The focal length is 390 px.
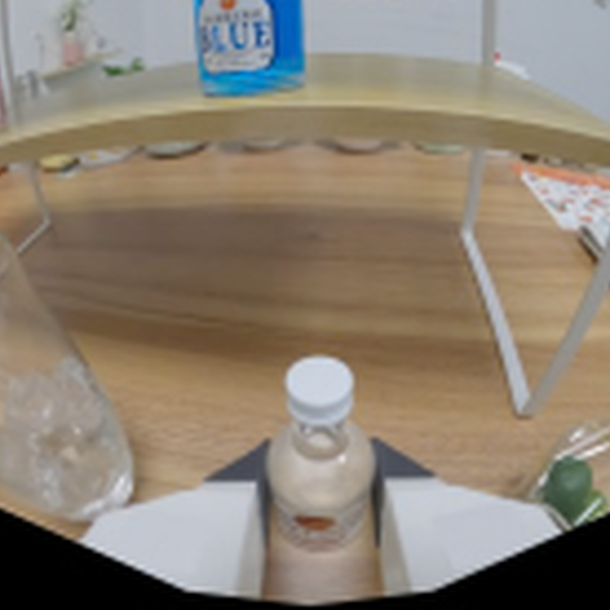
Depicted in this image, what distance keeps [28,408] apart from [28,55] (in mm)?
1484

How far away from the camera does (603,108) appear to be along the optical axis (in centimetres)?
143.8

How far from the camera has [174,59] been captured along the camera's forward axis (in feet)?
5.436

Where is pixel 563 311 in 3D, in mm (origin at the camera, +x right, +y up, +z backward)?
(200, -11, -252)

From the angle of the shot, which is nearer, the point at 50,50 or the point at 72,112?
the point at 72,112

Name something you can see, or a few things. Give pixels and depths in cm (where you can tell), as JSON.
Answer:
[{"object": "small white-capped bottle", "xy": [320, 457], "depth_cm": 9.9}, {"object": "white shelf leg", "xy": [501, 316], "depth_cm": 24.6}, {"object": "clear glass", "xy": [11, 369]}, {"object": "wooden bench", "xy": [258, 271], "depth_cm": 30.9}]

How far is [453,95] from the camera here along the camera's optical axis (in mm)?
117

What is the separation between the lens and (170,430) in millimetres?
200

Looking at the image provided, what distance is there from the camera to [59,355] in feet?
0.363

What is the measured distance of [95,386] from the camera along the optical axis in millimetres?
136

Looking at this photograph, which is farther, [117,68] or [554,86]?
[554,86]

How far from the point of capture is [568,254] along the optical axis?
0.309 meters

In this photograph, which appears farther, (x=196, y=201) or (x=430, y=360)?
(x=196, y=201)

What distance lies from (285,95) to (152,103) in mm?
51

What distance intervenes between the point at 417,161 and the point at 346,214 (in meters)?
0.191

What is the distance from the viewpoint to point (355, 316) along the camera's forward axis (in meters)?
0.265

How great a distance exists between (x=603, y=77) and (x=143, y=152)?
2.261 m

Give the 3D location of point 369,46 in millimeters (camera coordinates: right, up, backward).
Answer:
(307, 1219, -1520)
